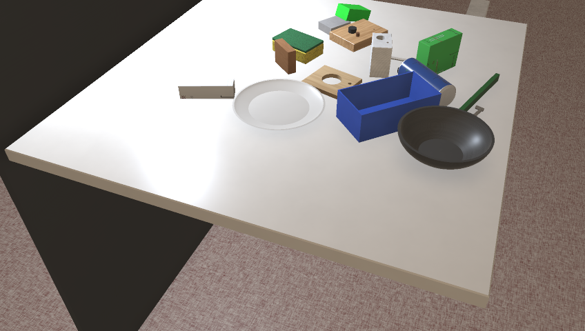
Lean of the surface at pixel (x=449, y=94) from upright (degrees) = 0 deg
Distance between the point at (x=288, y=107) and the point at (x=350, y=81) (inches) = 7 inches
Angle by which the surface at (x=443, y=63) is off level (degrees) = 90 deg
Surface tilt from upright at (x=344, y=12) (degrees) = 18 deg
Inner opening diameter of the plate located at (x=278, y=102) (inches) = 7 inches
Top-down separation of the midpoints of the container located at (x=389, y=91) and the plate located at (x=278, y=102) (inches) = 9 inches
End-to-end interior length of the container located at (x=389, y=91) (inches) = 7 inches
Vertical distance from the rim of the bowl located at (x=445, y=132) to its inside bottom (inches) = 2 inches
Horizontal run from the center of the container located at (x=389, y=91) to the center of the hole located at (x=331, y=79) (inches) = 7 inches
